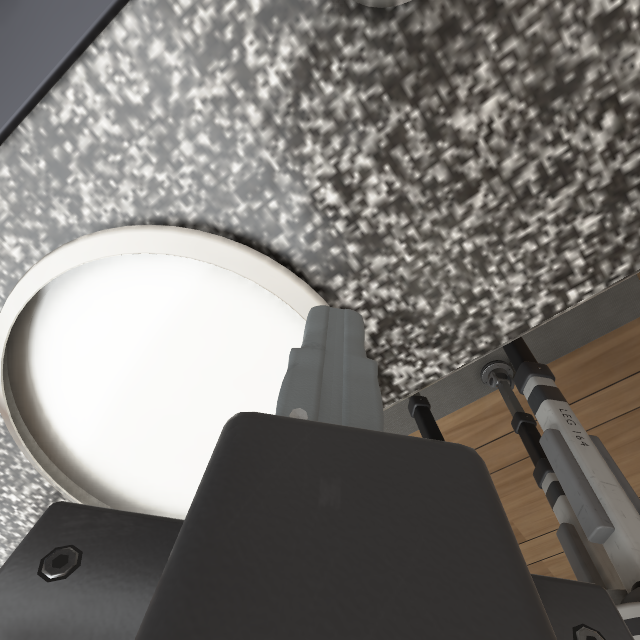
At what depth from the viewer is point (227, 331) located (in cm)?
27.3

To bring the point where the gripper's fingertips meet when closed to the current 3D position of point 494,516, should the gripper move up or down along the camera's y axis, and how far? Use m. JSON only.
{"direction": "down", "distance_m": 0.017}

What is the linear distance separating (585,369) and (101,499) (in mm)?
1408

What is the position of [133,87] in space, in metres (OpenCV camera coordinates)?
(-0.098, -0.122, 0.220)

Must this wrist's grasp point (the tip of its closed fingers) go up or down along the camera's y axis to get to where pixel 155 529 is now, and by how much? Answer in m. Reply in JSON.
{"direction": "down", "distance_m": 0.026}

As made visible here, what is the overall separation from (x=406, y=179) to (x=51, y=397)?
0.946ft

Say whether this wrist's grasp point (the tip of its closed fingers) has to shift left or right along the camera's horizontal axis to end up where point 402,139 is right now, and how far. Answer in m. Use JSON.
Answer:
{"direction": "right", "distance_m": 0.038}

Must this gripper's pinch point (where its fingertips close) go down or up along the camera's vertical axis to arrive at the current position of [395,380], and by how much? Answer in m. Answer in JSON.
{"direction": "down", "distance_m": 0.039}

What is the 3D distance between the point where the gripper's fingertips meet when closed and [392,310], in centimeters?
10.3

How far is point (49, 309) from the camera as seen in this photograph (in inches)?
10.83

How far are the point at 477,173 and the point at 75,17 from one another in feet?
0.712

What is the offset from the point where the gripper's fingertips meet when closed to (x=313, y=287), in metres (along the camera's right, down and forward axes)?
(-0.010, -0.023, 0.091)

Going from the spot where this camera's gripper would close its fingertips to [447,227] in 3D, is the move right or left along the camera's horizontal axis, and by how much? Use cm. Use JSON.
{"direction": "right", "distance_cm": 6.7}

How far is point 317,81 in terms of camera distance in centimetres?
21.3

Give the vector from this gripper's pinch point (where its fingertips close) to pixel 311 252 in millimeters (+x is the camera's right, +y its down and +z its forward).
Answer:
(-11, -43, 82)

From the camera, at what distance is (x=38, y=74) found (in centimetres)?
21.6

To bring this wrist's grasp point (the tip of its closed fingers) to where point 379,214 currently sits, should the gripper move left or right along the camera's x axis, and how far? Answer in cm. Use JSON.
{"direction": "right", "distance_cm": 2.8}

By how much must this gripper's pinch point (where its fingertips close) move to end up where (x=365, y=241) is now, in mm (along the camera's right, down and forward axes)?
(21, -49, 77)

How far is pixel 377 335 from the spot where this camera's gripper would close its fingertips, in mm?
107

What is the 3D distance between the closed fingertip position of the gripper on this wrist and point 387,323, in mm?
105
